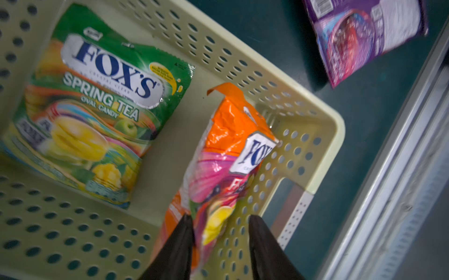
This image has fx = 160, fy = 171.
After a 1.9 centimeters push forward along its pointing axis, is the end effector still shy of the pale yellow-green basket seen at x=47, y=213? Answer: Yes.
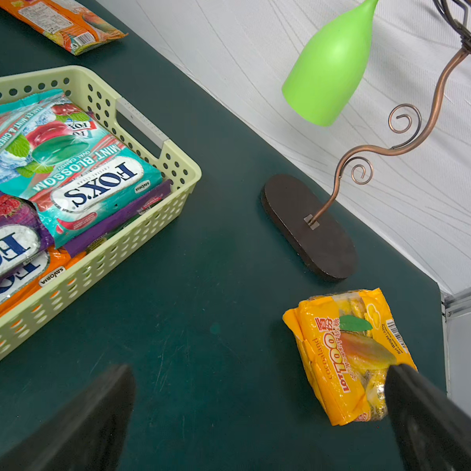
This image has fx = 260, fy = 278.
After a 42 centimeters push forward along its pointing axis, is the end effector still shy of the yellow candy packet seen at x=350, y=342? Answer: No.
